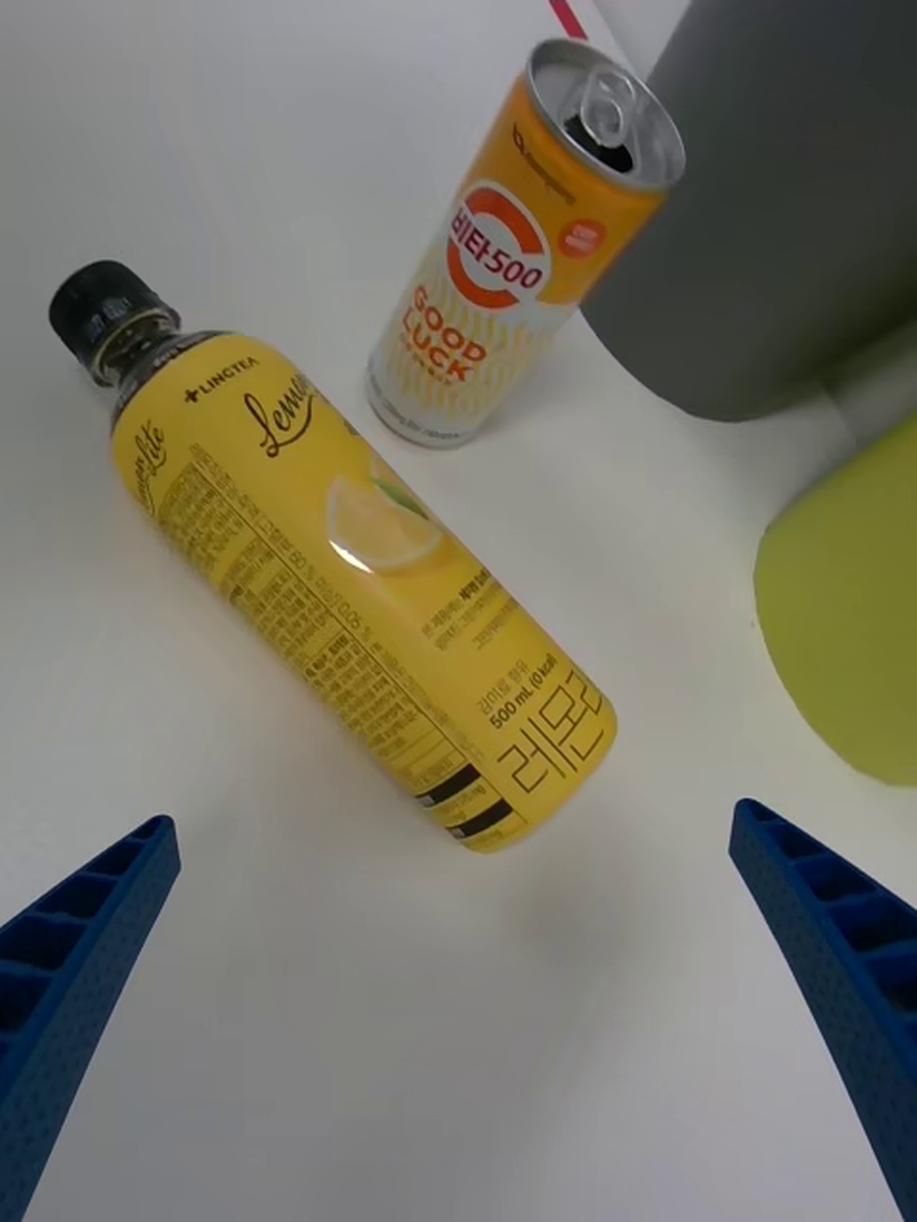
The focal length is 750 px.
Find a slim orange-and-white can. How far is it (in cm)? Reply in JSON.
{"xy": [518, 252], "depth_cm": 21.7}
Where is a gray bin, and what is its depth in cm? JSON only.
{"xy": [784, 212], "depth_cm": 29.1}
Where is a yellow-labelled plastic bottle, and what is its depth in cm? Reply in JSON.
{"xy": [344, 575], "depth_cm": 20.0}
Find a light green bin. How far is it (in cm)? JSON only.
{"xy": [849, 611], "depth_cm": 31.0}
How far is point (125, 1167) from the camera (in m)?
0.183
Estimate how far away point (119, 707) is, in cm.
22.0
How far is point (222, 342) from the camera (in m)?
0.207
